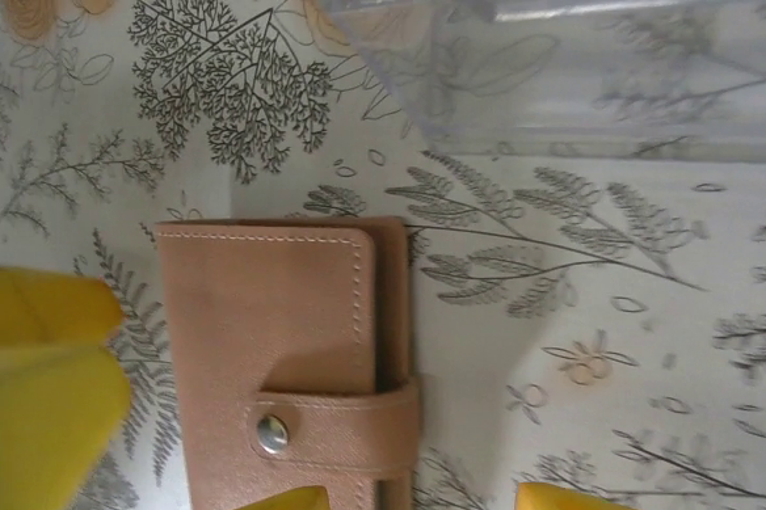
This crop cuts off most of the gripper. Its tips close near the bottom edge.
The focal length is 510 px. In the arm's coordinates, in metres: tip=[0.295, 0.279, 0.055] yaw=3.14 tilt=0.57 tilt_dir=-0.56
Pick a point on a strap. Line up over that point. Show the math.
Strap: at (365, 435)
Spot straight below the gripper: (499, 433)
Offset right in the image ≈ -0.027 m
Offset up in the image ≈ 0.001 m
Image right, in the arm's axes = (cos(yaw), sin(yaw)) = (cos(3.14), sin(3.14)) = (-1.000, 0.002)
Image up, in the arm's axes = (-sin(yaw), cos(yaw)) = (-0.002, -1.000)
Move = offset right × image right + offset up × image up = -0.027 × (-1.000, 0.002) + 0.001 × (-0.002, -1.000) = (0.027, -0.001) m
Goal = tip + move = (0.295, 0.279) + (0.027, -0.001) = (0.322, 0.278) m
Length of the move = √(0.027² + (-0.001)²) = 0.027 m
Lined up already (within 0.02 m)? 0.027 ≥ 0.02, so no
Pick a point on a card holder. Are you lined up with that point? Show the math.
Card holder: at (289, 311)
Spot straight below the gripper: (499, 433)
Offset right in the image ≈ -0.048 m
Offset up in the image ≈ 0.031 m
Image right, in the arm's axes = (cos(yaw), sin(yaw)) = (cos(3.14), sin(3.14)) = (-1.000, 0.002)
Image up, in the arm's axes = (-sin(yaw), cos(yaw)) = (-0.002, -1.000)
Move = offset right × image right + offset up × image up = -0.048 × (-1.000, 0.002) + 0.031 × (-0.002, -1.000) = (0.048, -0.031) m
Goal = tip + move = (0.295, 0.279) + (0.048, -0.031) = (0.343, 0.248) m
Length of the move = √(0.048² + (-0.031)²) = 0.057 m
Lined up (within 0.02 m)? 0.057 ≥ 0.02, so no
